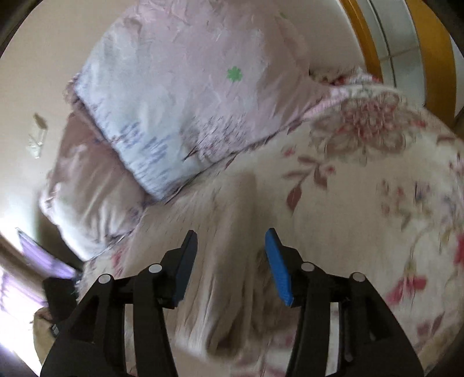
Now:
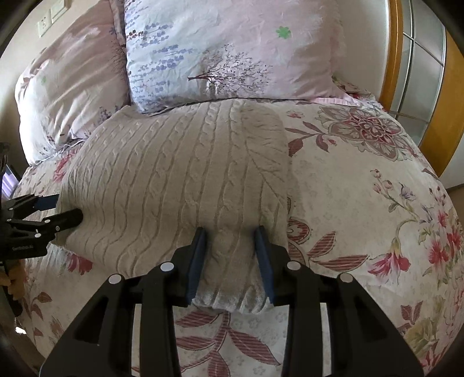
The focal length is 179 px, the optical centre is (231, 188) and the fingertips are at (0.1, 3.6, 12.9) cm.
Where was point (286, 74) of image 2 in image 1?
[262, 113]
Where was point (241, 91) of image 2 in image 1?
[232, 148]
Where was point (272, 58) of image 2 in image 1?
[240, 107]
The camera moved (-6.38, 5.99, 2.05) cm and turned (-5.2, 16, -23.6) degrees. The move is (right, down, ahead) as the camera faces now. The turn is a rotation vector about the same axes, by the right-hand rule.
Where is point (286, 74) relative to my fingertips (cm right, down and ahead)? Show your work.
Match in image 1: (262, 113)
Lens distortion: too large to triangulate
Depth by eye: about 23.9 cm
Right of the camera: about 9.0 cm
Down from the camera: about -18.7 cm
From the fingertips = (right, down, depth) - fingertips = (9.0, -18.7, 23.9) - (0.1, 3.6, 12.9) = (8.9, -22.3, 11.0) cm
Is that point where the fingertips would close? no
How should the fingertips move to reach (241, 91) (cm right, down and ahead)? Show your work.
Match in image 1: (232, 148)
Lens distortion: large, but it mostly cancels out here
Without the rotation = (232, 148) rotated by (5.2, -16, 23.6) degrees = (202, 123)
Disparity in x = 202 - 241 = -39 px
Pixels from centre = 202 - 231 = -29 px
Depth = (focal length * move right - pixels from centre * move ahead) / disparity = (179 * (-6.38) - (-29) * 2.05) / (-39) = (-1142.02 - (-59.45)) / (-39) = -1082.57 / (-39) = 27.8 cm
Right of the camera: about 1.7 cm
Down from the camera: about -17.1 cm
From the fingertips = (right, down, depth) - fingertips = (1.7, -17.1, 27.8) - (0.1, 3.6, 12.9) = (1.6, -20.7, 14.9) cm
Is that point where the fingertips would close? no
